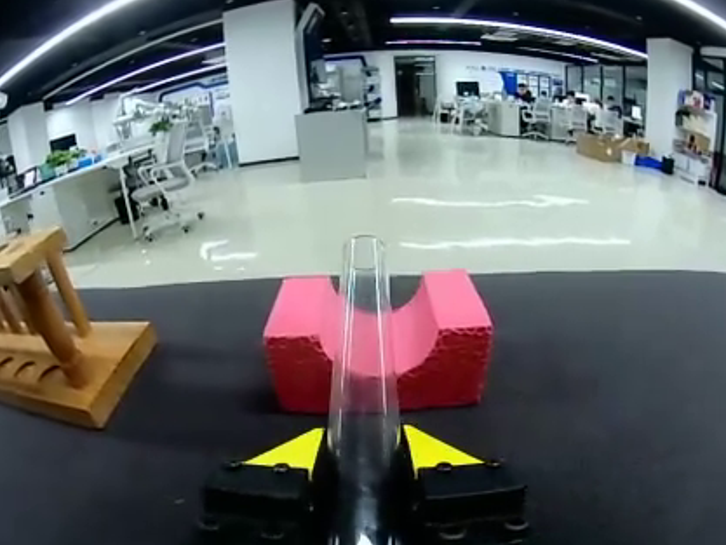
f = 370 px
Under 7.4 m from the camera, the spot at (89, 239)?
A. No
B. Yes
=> B
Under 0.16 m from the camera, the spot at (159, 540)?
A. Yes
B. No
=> A
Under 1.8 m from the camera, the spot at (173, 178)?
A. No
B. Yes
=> A
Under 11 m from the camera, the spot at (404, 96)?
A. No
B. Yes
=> B
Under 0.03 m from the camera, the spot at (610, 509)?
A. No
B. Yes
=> A
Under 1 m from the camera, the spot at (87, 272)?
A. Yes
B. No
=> B
